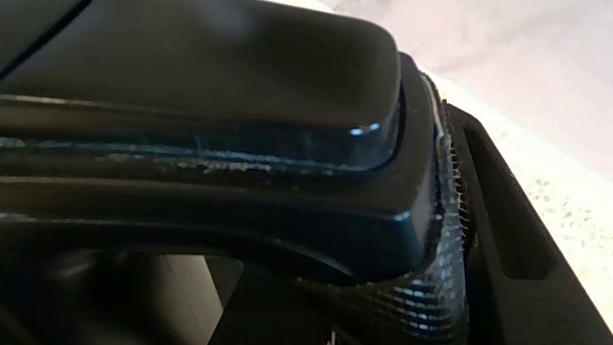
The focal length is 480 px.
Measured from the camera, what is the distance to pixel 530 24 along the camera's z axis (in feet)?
0.704

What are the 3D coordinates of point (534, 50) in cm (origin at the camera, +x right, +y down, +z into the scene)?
(11.0, -5.9, 22.1)

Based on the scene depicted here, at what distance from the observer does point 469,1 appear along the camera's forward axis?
23.1 cm

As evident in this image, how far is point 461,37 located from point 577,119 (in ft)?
0.237

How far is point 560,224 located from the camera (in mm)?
251

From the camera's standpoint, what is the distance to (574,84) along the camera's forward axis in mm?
216

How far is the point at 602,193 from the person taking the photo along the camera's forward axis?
23.3 centimetres

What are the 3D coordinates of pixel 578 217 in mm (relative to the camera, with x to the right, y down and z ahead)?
(143, 24, 242)

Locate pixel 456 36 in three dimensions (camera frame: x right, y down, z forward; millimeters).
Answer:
(80, -73, 249)

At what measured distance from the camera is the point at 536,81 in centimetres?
23.0

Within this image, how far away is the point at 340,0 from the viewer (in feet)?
0.978

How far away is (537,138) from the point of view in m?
0.249

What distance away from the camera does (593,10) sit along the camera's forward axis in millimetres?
190
